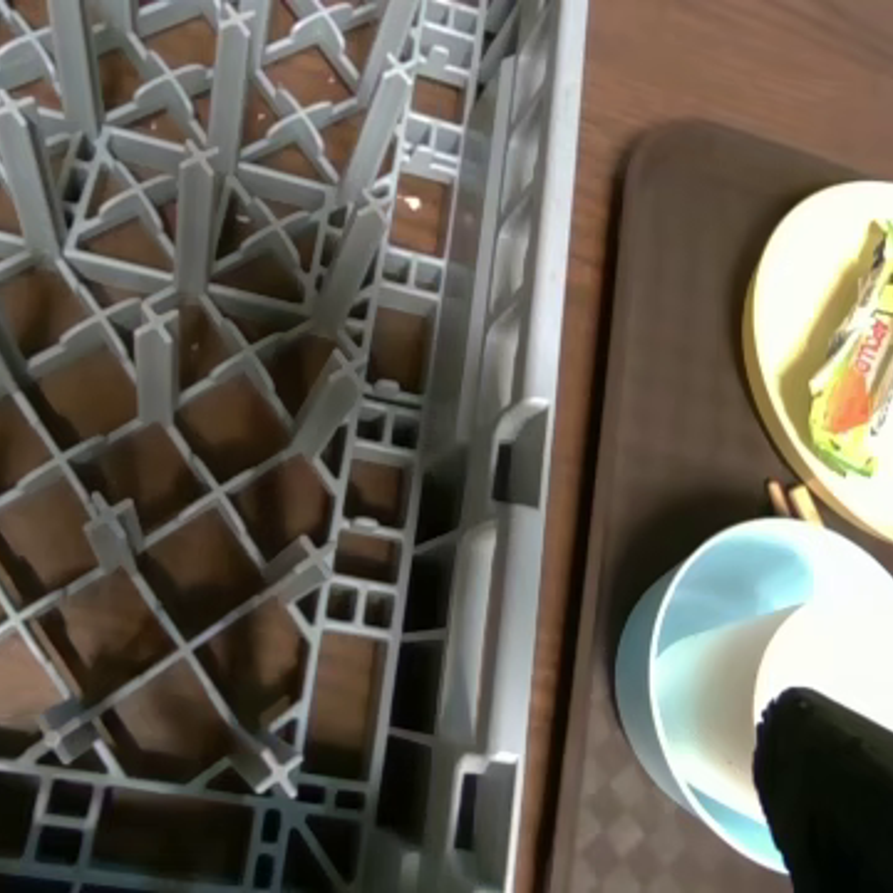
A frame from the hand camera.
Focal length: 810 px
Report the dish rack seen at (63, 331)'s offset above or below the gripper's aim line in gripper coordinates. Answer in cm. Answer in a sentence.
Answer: For the arm to point straight at the dish rack seen at (63, 331), its up/down shift in the tool frame is 2.1 centimetres down.
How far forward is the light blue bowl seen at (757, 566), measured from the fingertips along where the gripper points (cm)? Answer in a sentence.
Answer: Looking down the gripper's axis, the fingertips are behind the light blue bowl seen at (757, 566) by 18.7 centimetres.
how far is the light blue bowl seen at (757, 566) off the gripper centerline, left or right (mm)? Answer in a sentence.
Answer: The side-to-side move that centers the gripper on the light blue bowl seen at (757, 566) is 152 millimetres right.
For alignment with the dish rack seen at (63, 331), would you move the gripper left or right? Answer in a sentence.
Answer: In this image, the dish rack seen at (63, 331) sits on the gripper's left.
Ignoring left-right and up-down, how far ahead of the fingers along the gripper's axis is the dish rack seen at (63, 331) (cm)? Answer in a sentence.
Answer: The remaining forward travel before the fingers are even with the dish rack seen at (63, 331) is 21.6 centimetres.
